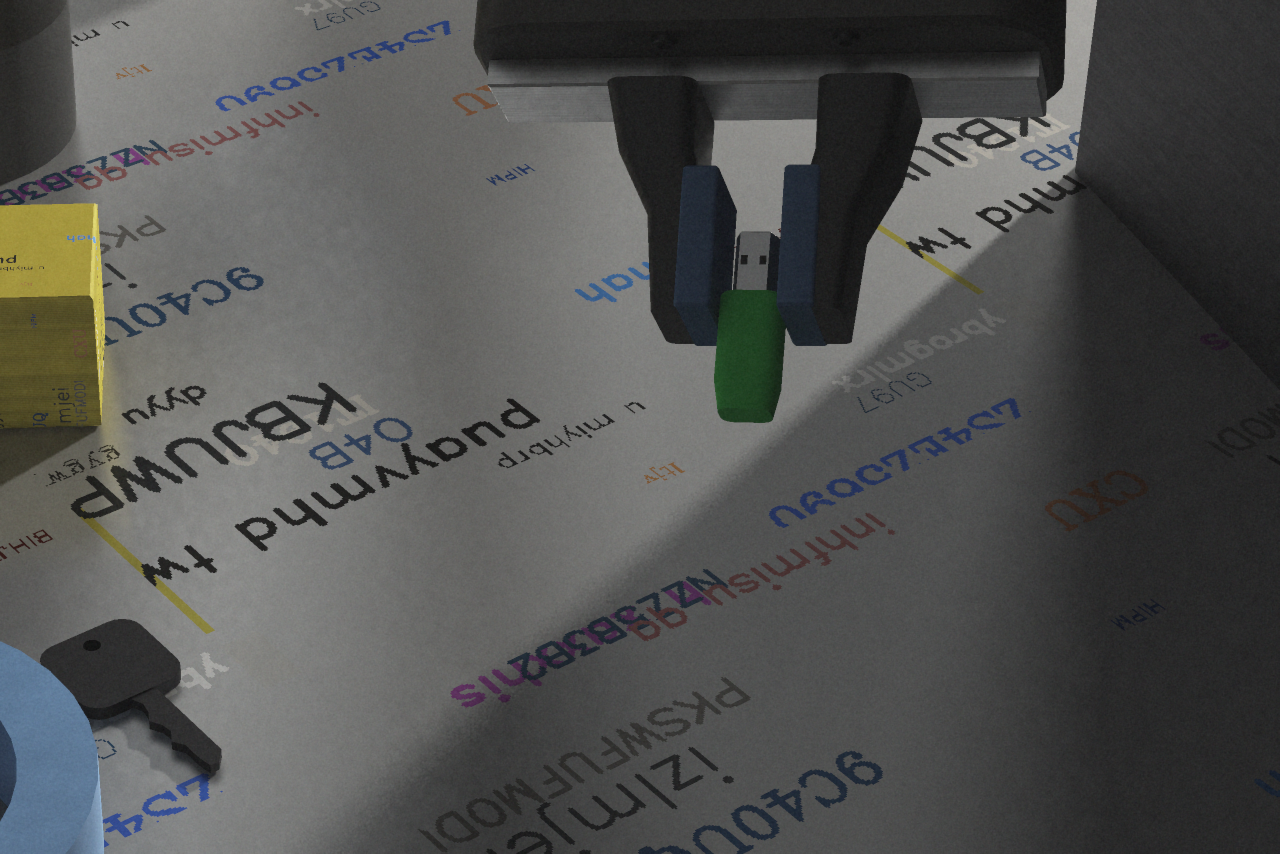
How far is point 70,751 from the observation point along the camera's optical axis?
2.295 feet

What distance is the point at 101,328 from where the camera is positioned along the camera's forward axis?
2.783 feet

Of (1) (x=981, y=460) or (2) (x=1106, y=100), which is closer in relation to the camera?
(1) (x=981, y=460)

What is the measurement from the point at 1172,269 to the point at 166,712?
31.2 cm

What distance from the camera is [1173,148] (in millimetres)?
894

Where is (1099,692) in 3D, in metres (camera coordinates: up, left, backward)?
(-0.059, -0.103, -0.765)

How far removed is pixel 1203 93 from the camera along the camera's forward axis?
874mm

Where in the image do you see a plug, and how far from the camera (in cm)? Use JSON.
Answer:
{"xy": [750, 334], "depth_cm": 62.5}

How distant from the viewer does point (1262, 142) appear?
2.791ft

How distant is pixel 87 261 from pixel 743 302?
0.818 feet

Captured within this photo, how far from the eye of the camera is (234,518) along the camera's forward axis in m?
0.805

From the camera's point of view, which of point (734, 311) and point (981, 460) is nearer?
point (734, 311)

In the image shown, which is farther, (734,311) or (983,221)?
(983,221)

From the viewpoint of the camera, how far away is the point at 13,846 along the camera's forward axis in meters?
0.676

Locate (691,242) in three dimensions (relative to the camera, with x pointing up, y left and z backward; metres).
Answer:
(0.034, -0.009, -0.626)

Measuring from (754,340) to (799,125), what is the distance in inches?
13.71

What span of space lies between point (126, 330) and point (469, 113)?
14.1cm

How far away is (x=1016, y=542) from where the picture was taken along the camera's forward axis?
2.655ft
